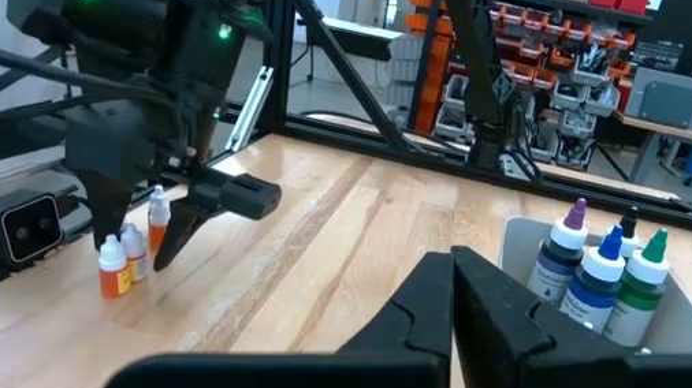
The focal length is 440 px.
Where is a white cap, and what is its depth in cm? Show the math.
Location: (111, 258)
Edges: (112, 235), (112, 271)
Span in the image = 271 - 235 = 36 px
Actual span: about 2.6 cm
Distance = focal length * actual span / span in the image = 440 * 2.6 / 36 = 31.8 cm
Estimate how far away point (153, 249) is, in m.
0.393
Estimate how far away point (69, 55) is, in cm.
27.8
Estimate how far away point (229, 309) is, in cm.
34.3
